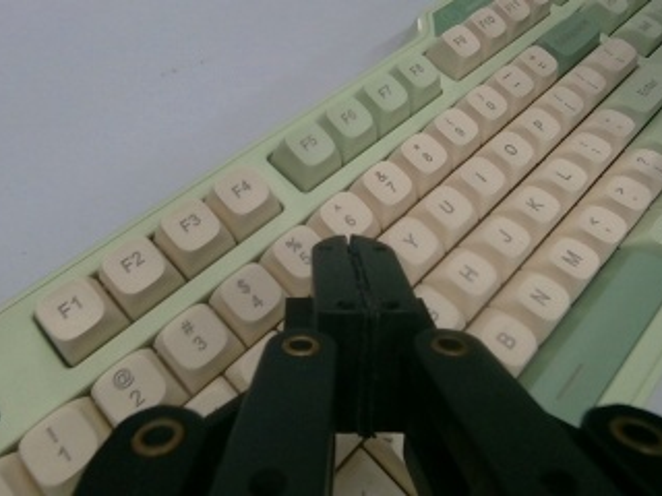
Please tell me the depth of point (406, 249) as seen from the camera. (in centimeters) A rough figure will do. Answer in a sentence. Point (406, 249) sits 14cm from the camera.
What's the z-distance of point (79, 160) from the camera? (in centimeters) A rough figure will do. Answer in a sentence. Looking through the camera, point (79, 160) is about 18cm away.
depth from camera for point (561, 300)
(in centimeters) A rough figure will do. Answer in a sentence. Relative to the camera, point (561, 300) sits at a depth of 13cm.
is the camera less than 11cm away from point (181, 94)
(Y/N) N
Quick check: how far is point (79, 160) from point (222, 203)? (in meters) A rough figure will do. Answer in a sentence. A straight line from point (79, 160) to point (222, 203) would be 0.09m long.
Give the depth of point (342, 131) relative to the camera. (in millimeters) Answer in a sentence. The estimated depth of point (342, 131) from the camera is 152mm.
